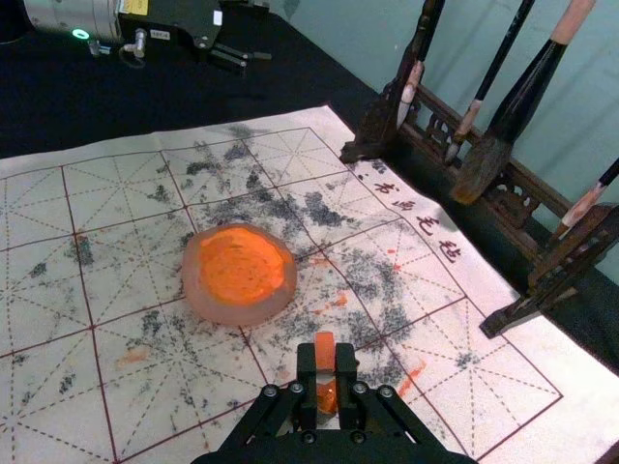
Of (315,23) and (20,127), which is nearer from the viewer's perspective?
(20,127)

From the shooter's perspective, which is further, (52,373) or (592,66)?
(592,66)

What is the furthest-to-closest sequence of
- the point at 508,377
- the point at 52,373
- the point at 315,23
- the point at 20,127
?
the point at 315,23 > the point at 20,127 > the point at 508,377 > the point at 52,373

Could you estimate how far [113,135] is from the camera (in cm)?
44.0

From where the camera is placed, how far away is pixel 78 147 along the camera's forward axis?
1.371 feet

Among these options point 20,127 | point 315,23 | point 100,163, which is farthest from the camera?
point 315,23

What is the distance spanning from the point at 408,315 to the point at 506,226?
0.387ft

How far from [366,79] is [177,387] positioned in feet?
1.826

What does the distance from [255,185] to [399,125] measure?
173 millimetres

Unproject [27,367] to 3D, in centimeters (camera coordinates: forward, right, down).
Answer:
(25.3, -18.8, 9.1)

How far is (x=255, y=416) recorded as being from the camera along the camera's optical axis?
120mm

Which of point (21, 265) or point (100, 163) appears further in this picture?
point (100, 163)

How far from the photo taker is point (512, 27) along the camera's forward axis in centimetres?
28.0

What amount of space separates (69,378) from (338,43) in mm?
648

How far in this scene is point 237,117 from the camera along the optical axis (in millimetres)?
506

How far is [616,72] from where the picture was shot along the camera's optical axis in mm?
343

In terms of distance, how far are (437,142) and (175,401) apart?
0.340m

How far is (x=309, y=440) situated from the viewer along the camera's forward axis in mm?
99

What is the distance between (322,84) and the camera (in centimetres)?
61.1

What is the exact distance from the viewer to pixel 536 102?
0.275 meters

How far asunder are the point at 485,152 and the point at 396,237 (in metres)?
0.113

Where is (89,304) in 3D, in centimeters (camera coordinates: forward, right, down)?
(29.1, -16.7, 5.5)

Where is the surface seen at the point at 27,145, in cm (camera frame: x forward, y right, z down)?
(40.9, -30.3, -9.4)
